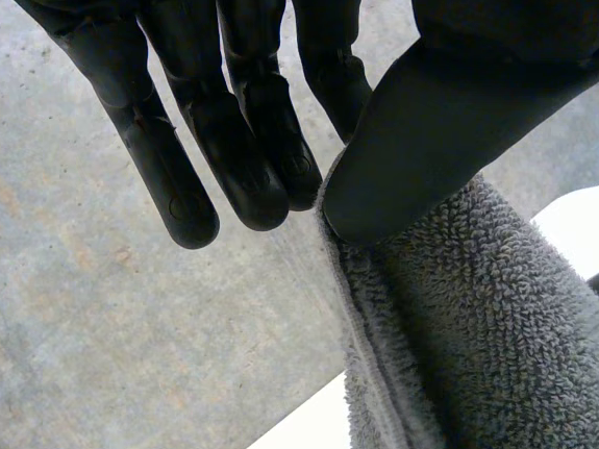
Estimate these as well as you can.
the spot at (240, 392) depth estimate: 738 mm
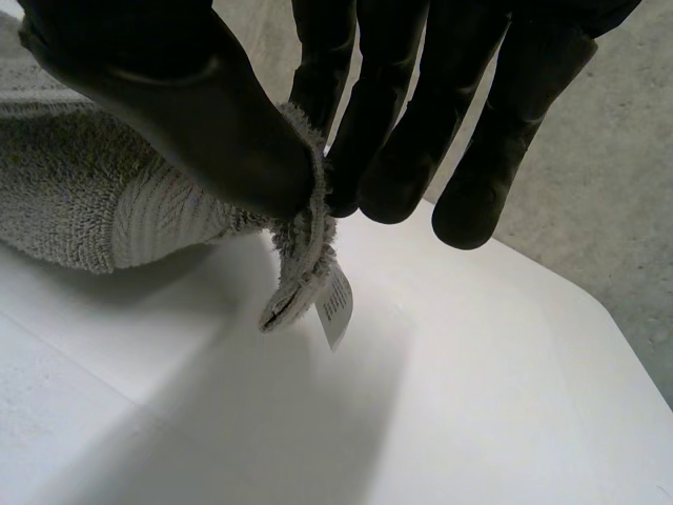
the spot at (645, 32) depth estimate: 498 mm
